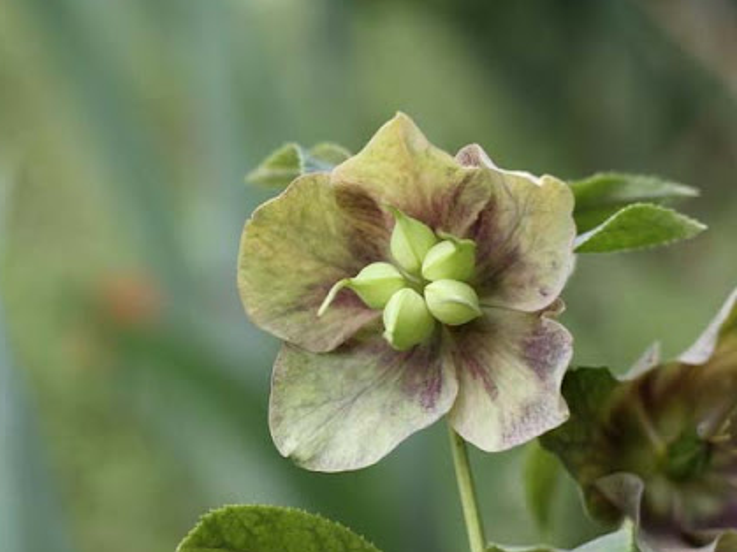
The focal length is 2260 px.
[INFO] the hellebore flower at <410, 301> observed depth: 39.6 cm
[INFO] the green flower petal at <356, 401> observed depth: 40.4 cm
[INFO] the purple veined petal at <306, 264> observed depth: 41.3 cm
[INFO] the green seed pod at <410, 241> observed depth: 40.2 cm
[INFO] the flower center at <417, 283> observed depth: 40.5 cm
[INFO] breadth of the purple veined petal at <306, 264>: 3.2 cm
